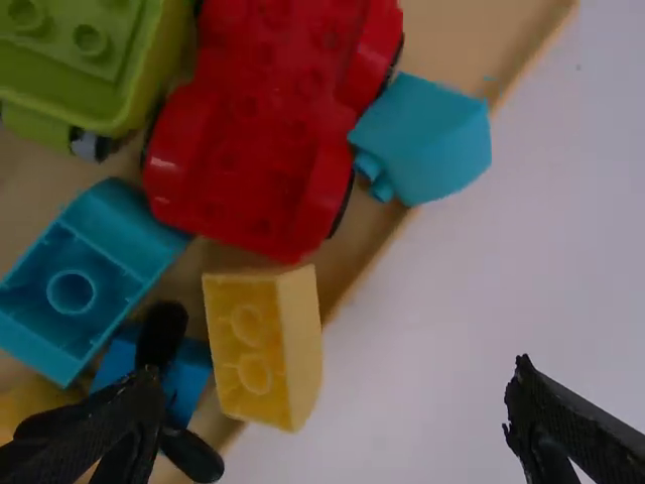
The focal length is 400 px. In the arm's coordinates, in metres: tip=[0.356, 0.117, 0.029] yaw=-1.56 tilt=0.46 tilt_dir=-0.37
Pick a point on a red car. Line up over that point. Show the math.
Red car: pixel (267, 132)
Going straight down, the gripper lands at: (316, 354)
Gap right in the image ≈ -0.014 m
Gap up in the image ≈ 0.067 m
Image right, in the arm's axes = (cos(yaw), sin(yaw)) = (cos(-1.56), sin(-1.56)) = (0.011, -1.000)
Image up, in the arm's axes = (-sin(yaw), cos(yaw)) = (1.000, 0.011)
Move = gap right × image right + gap up × image up = -0.014 × (0.011, -1.000) + 0.067 × (1.000, 0.011) = (0.067, 0.015) m
Target = tip + move = (0.356, 0.117) + (0.067, 0.015) = (0.423, 0.132) m
Length of the move = √(0.067² + 0.015²) = 0.069 m
Lined up already (within 0.02 m)? 0.069 ≥ 0.02, so no
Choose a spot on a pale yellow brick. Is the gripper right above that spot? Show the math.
Pale yellow brick: pixel (265, 347)
Going straight down, the gripper lands at: (316, 354)
Gap right in the image ≈ -0.015 m
Gap up in the image ≈ 0.003 m
Image right, in the arm's axes = (cos(yaw), sin(yaw)) = (cos(-1.56), sin(-1.56)) = (0.011, -1.000)
Image up, in the arm's axes = (-sin(yaw), cos(yaw)) = (1.000, 0.011)
Move = gap right × image right + gap up × image up = -0.015 × (0.011, -1.000) + 0.003 × (1.000, 0.011) = (0.003, 0.015) m
Target = tip + move = (0.356, 0.117) + (0.003, 0.015) = (0.359, 0.132) m
Length of the move = √(0.003² + 0.015²) = 0.015 m
Lined up (within 0.02 m)? 0.015 < 0.02, so yes
